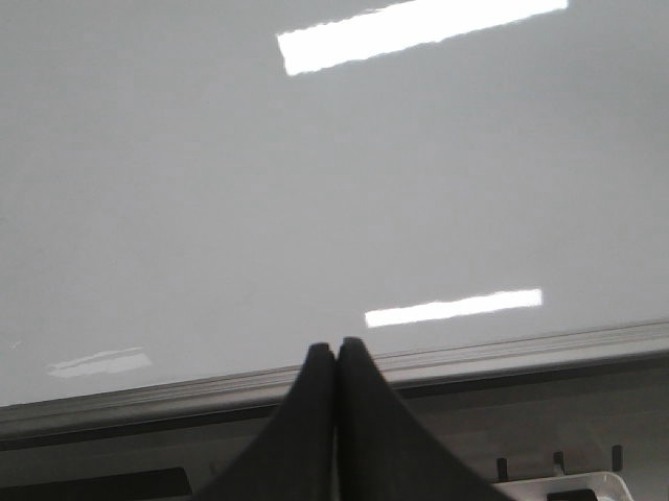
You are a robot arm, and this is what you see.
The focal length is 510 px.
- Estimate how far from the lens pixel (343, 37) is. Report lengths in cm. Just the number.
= 35.4
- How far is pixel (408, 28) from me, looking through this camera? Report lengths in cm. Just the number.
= 34.7
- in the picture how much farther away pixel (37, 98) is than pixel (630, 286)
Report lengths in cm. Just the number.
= 8.7
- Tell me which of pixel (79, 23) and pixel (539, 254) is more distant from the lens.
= pixel (79, 23)
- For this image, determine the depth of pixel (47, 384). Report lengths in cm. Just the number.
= 34.2
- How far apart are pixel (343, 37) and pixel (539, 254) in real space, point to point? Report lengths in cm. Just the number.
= 19.4
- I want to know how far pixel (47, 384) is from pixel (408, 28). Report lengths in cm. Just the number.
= 33.8
